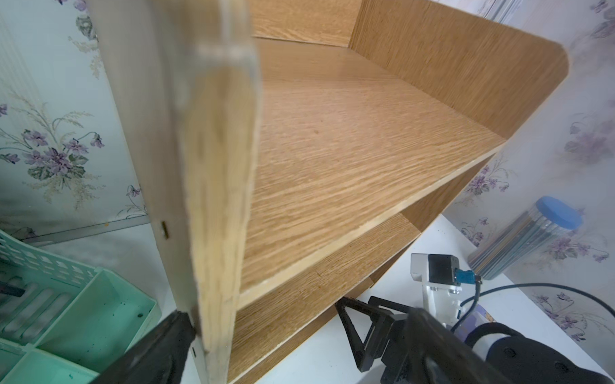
measured depth of point column 420, row 63: 0.282 meters
measured depth of point column 567, row 283: 0.566 meters
measured depth of point column 434, row 145: 0.182 meters
measured depth of point column 57, row 75: 0.274 meters
measured depth of point column 88, row 350: 0.280 meters
measured depth of point column 282, row 300: 0.227 meters
